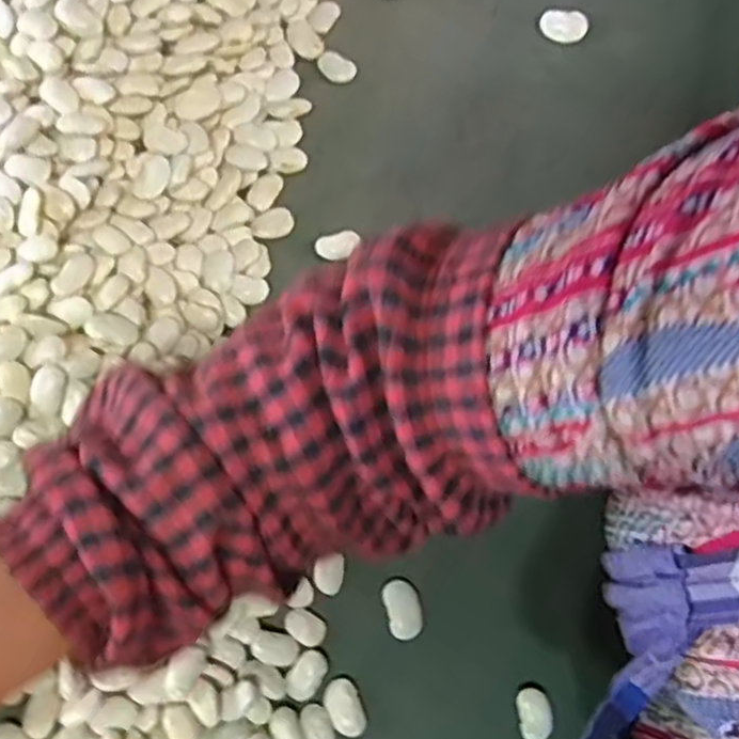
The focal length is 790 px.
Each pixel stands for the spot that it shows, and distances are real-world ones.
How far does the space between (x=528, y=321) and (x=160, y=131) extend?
0.915 feet

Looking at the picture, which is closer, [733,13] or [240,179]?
[240,179]

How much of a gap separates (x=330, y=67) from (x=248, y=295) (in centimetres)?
15.9

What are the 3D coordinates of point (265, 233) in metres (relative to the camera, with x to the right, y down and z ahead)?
(-0.060, -0.075, 0.448)

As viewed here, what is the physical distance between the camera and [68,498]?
0.25 metres

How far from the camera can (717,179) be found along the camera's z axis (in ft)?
0.68

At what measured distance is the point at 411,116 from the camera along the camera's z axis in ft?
1.61

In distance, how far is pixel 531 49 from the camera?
512 millimetres

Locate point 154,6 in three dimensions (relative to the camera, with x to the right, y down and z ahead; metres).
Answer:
(-0.122, -0.199, 0.450)

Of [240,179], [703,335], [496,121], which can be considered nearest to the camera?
[703,335]

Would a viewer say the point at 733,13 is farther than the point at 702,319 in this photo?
Yes

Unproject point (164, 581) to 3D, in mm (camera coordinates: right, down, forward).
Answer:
(-71, 73, 258)

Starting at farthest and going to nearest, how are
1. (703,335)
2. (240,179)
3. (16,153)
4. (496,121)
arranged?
(496,121) → (240,179) → (16,153) → (703,335)

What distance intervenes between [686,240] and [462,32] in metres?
0.35

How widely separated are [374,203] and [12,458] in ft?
0.80

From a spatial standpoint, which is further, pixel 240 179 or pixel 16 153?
pixel 240 179

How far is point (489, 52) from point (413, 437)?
0.33m

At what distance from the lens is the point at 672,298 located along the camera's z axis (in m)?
0.20

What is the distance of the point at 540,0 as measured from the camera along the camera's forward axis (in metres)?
0.52

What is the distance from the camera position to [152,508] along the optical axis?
0.25 m

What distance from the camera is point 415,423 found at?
26.3 cm

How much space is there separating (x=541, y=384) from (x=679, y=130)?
33.4cm

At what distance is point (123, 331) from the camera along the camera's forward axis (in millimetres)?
385
